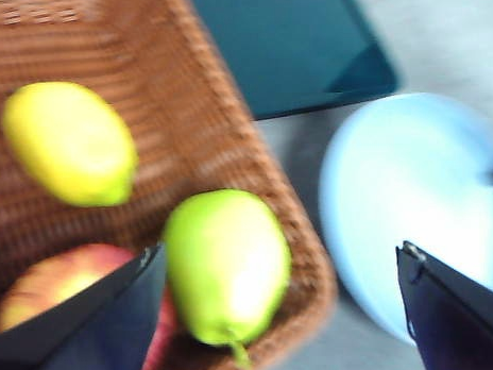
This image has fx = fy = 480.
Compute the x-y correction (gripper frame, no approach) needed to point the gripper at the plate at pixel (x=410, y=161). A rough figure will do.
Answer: 5 inches to the right; 4 inches down
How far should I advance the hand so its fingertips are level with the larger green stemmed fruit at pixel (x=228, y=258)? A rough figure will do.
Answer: ~4 inches
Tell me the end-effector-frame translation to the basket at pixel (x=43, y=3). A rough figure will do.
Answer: 6 inches to the left; 2 inches up; 9 inches forward
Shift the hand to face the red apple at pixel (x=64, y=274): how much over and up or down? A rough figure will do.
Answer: 4 inches to the left; 2 inches down
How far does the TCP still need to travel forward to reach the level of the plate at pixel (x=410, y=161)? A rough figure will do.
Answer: ~14 inches
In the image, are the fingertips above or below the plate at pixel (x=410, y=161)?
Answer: Below
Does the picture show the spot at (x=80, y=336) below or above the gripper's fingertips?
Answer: Below
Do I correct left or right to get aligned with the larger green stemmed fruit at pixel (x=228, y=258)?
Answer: Left
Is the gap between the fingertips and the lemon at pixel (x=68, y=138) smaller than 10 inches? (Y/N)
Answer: Y
